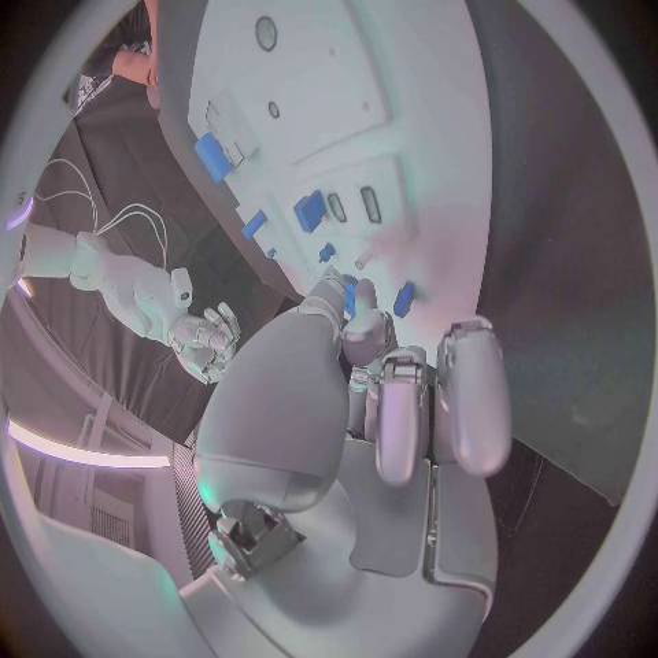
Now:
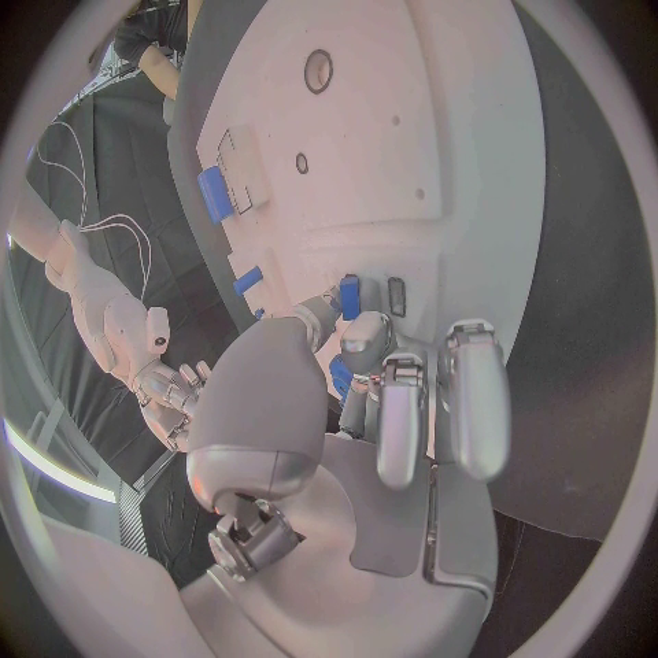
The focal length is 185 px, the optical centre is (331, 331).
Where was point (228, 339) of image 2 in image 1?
[252, 289]
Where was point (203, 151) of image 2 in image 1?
[194, 123]
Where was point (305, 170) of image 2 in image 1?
[277, 115]
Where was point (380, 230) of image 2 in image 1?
[347, 148]
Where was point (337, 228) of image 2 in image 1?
[314, 156]
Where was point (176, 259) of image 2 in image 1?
[191, 228]
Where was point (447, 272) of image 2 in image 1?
[410, 171]
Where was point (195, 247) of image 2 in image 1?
[207, 211]
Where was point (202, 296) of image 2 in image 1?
[222, 255]
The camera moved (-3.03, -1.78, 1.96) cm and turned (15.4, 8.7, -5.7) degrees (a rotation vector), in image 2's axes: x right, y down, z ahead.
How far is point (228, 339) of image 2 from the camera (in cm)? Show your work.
Same point in image 1: (252, 289)
Lens distortion: too large to triangulate
Depth by eye ≈ 104.1 cm
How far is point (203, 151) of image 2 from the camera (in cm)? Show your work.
Same point in image 1: (194, 123)
Lens distortion: too large to triangulate
Depth by eye ≈ 20.1 cm
